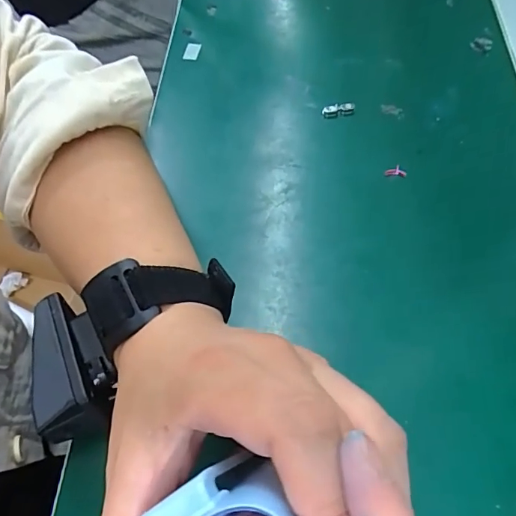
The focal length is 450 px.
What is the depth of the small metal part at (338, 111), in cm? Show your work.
Endpoints: (321, 113), (355, 108)
Physical size ≈ 2.6 cm
Size in pixels = √((355 - 321)² + (113 - 108)²) = 34 px
Distance = focal length · physical size / size in pixels = 450 · 2.6 / 34 = 34.4 cm
